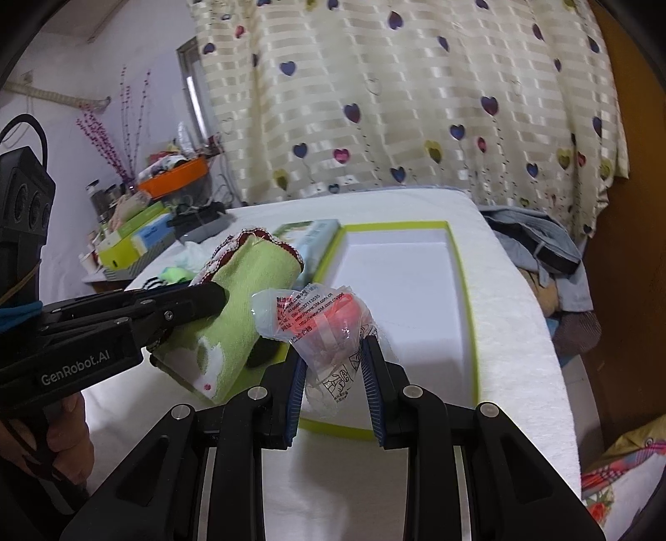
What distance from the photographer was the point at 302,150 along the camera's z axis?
0.689m

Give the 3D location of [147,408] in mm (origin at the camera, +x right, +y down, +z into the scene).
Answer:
(-205, 144, 204)

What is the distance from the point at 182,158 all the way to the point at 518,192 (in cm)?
118.2

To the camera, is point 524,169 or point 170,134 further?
point 170,134

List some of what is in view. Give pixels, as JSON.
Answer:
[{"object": "crinkly clear plastic packet", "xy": [320, 328]}]

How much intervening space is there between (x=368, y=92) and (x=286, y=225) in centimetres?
48.9

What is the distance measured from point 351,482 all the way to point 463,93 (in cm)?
82.8

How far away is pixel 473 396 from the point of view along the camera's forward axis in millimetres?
142

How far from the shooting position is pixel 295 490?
0.435ft

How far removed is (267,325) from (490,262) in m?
0.292

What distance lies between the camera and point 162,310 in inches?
4.01

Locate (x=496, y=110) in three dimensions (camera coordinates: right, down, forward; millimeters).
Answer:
(493, -501, 519)

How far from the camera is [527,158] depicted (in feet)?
1.786

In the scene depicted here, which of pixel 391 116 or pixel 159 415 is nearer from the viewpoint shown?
pixel 159 415

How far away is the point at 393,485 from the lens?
12.4 cm

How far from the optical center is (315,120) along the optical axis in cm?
64.6

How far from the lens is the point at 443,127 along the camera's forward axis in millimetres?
575

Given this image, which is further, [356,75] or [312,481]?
[356,75]
